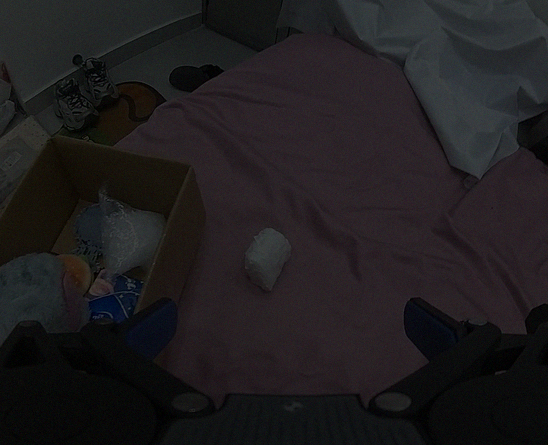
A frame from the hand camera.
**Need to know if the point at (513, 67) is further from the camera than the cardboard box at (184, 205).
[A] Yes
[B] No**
A

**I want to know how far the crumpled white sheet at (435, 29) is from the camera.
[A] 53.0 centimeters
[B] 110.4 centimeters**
A

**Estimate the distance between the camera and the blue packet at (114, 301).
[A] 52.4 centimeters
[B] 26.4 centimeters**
B

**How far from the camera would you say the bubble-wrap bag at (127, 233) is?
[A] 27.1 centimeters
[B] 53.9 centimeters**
A

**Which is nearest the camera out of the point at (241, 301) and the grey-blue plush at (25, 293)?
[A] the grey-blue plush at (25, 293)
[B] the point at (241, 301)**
A

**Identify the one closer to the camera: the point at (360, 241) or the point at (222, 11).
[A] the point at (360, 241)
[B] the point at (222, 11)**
A

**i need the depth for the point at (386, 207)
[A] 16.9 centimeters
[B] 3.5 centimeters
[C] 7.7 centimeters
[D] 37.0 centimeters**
D

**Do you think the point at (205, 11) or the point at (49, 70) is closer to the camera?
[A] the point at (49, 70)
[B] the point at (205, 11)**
A

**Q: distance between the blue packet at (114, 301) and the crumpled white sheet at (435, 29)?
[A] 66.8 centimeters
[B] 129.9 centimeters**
A

